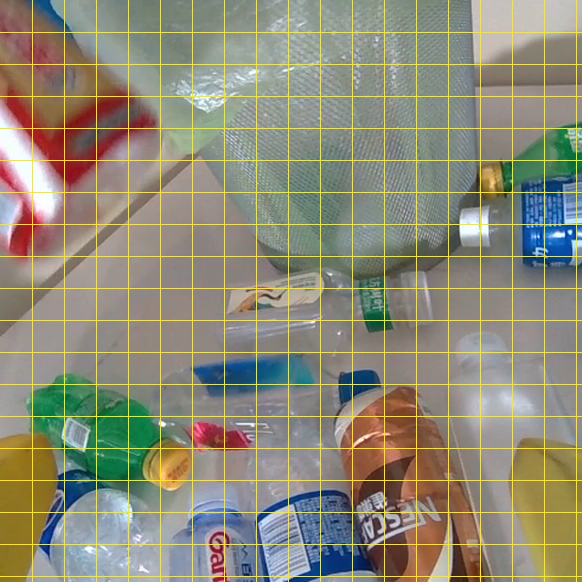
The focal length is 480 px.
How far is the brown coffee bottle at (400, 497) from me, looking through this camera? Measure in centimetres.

23.0cm

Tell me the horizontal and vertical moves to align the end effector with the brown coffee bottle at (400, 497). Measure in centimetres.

5.8cm right; 12.1cm down

